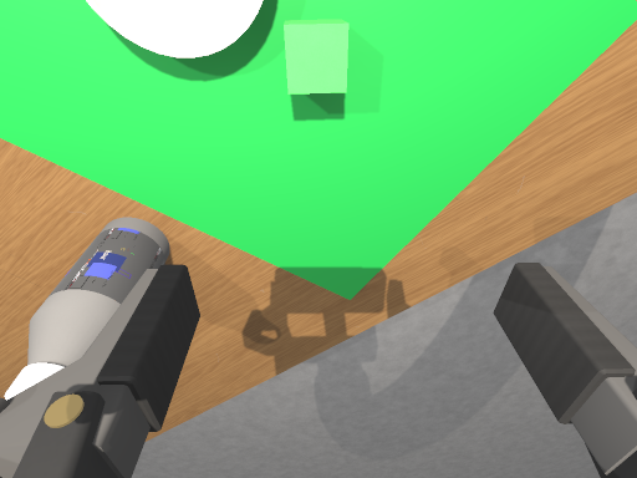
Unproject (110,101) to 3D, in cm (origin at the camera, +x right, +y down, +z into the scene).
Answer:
(-13.5, -8.9, 21.8)

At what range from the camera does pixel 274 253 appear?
29.9 centimetres

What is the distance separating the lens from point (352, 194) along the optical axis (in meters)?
0.269

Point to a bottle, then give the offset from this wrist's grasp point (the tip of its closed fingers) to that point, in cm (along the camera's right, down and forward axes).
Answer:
[88, 296], offset (-14.7, 2.3, 12.2)

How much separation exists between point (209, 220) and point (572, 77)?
281 mm

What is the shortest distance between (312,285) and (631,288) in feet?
5.961

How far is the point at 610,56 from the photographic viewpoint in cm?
22.2

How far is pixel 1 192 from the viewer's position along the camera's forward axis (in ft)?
0.830

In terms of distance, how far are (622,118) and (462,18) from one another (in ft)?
0.497

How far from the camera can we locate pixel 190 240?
0.949ft

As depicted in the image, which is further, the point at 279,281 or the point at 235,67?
the point at 279,281

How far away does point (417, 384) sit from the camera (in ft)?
6.077

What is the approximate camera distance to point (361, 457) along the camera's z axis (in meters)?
2.383

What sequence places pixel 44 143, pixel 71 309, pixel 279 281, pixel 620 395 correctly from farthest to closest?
pixel 279 281 > pixel 44 143 > pixel 71 309 > pixel 620 395

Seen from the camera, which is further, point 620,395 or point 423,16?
point 423,16

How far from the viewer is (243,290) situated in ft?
1.074

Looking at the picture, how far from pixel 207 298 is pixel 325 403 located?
182.4cm

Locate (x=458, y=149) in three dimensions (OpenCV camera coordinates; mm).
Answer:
(105, -67, 252)

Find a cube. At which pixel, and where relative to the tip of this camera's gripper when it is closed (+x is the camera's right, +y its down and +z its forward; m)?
[316,56], offset (-0.009, -0.110, 0.098)
